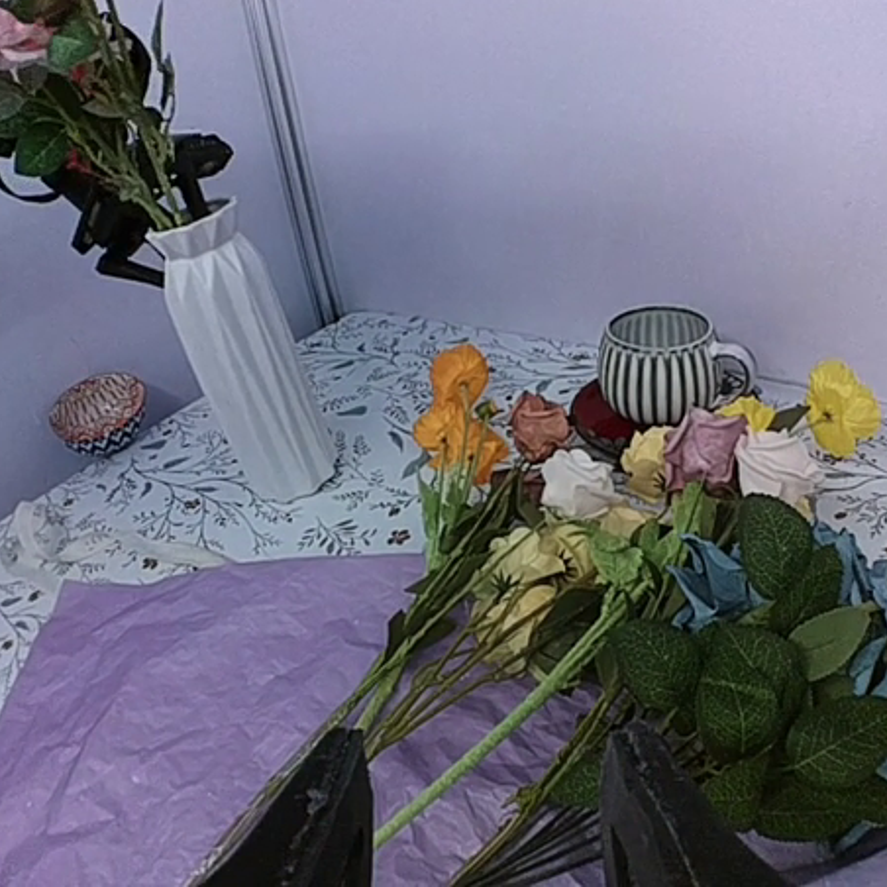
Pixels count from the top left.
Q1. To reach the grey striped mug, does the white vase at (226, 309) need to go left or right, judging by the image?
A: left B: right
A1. B: right

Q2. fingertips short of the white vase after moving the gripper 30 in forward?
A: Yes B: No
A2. B: No

